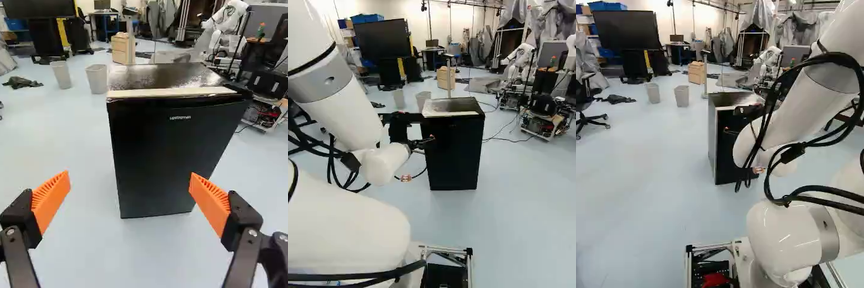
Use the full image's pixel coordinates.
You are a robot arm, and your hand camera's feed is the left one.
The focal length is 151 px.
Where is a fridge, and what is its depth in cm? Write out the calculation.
Pixel: (169, 154)
Edges: (112, 144), (234, 131)
Span in pixels = √((234 − 112)² + (144 − 131)²) = 123 px
True span ≈ 45.6 cm
Distance from the camera = focal length × true span / span in pixels = 151 × 45.6 / 123 = 56.0 cm
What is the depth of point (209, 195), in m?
0.140
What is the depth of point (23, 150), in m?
1.451
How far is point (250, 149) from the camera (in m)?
1.454
